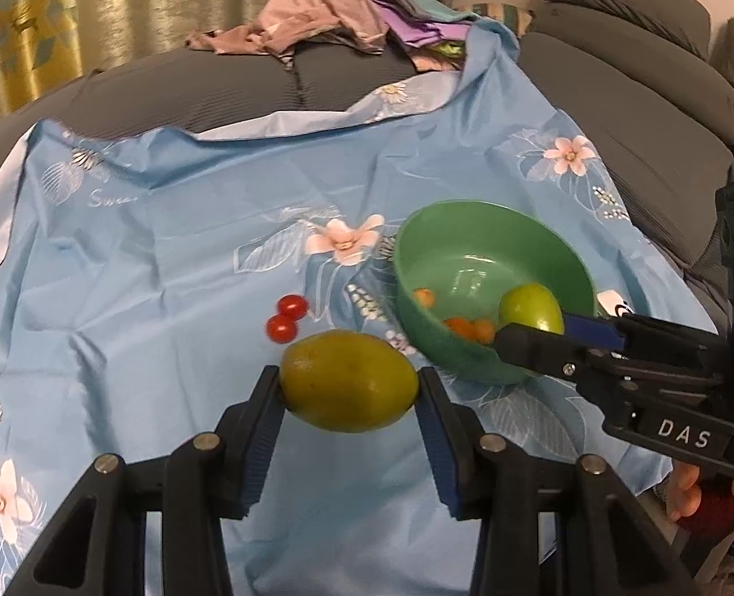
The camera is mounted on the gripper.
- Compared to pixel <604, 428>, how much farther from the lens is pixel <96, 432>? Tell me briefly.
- Around 118 millimetres, I think.
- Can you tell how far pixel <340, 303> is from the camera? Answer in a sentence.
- It's about 339 millimetres away.
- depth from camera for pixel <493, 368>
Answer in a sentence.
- I'd estimate 257 millimetres.
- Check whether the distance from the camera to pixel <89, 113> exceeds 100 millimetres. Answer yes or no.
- Yes
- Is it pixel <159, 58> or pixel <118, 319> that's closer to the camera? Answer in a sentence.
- Pixel <118, 319> is closest.
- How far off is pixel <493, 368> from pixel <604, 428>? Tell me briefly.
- Looks like 165 millimetres.
